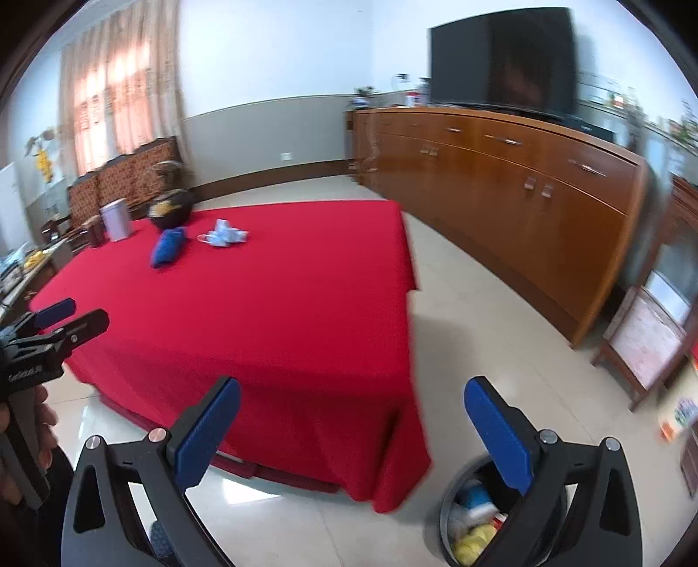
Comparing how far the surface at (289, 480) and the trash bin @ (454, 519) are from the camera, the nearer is the trash bin @ (454, 519).
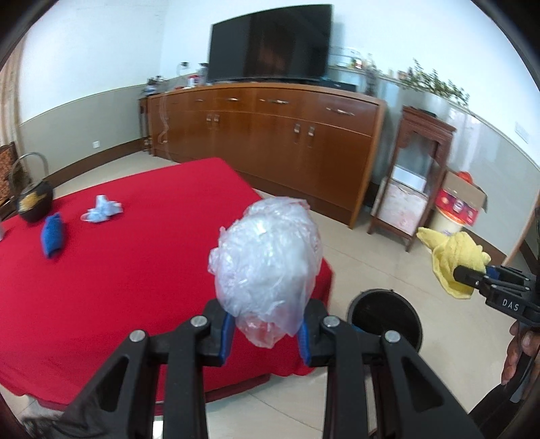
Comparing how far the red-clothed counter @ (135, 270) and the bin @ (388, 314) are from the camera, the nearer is the red-clothed counter.
